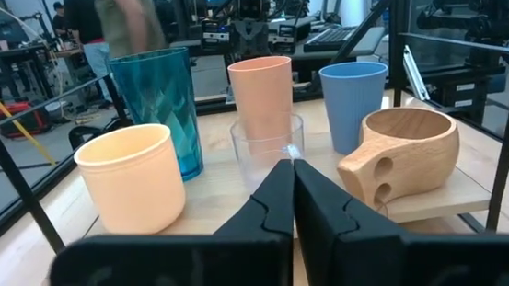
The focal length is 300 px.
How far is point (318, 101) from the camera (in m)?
0.754
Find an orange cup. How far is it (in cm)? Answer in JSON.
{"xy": [127, 161], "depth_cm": 25.0}
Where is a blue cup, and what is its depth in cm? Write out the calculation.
Position in the image: (353, 80)
Edges: (326, 112), (381, 101)
Size in the image = sqrt((381 - 326)**2 + (112 - 101)**2) = 56 px
Physical size ~ 6.5 cm
Distance from the camera = focal length * physical size / size in the image = 300 * 6.5 / 56 = 34.8 cm
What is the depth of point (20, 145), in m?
3.524
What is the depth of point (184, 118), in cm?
36.1
